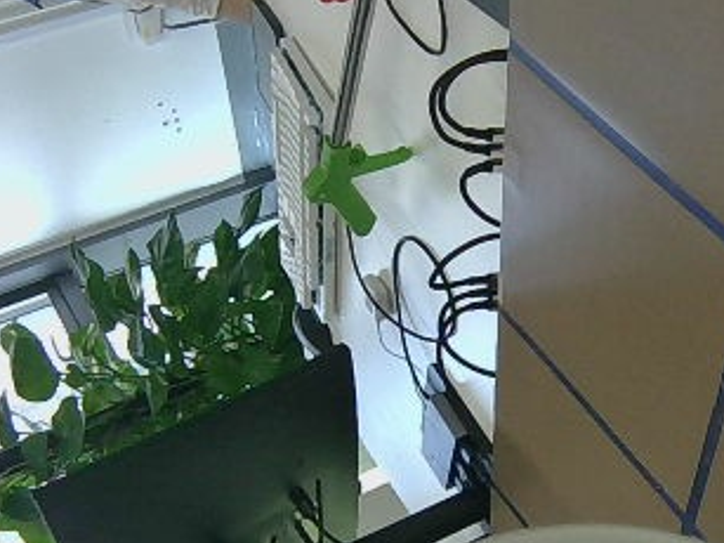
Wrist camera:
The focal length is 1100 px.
The distance from the camera to the point at (666, 388) is 67.5 cm.
The picture puts the point at (527, 41) at a depth of 67.9 cm.
The estimated depth of the point at (277, 530) from the camera is 119.8 cm.
As far as I can tell, the point at (458, 423) is 121.4 cm from the camera.
The range from the camera to the point at (718, 338) is 60.4 cm.
The 3D distance between the point at (527, 41) and the point at (666, 388) comes to 23.3 cm.
Measured from the camera, the point at (659, 456) is 71.7 cm away.
The point at (418, 409) lies at roughly 135.9 cm from the camera.
